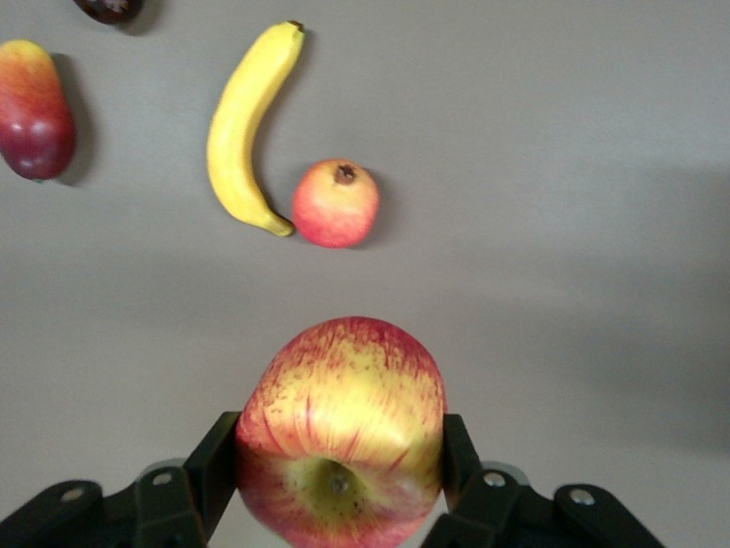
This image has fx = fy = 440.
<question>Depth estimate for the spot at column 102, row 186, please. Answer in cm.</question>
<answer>44.7 cm</answer>
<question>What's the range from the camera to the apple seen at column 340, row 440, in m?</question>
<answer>0.124 m</answer>
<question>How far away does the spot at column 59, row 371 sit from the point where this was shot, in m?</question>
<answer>0.491 m</answer>
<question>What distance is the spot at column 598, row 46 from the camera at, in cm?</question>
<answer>39.7 cm</answer>
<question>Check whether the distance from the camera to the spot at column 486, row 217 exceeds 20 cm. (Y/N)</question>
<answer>Y</answer>
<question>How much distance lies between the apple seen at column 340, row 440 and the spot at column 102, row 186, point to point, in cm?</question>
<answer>44.0 cm</answer>
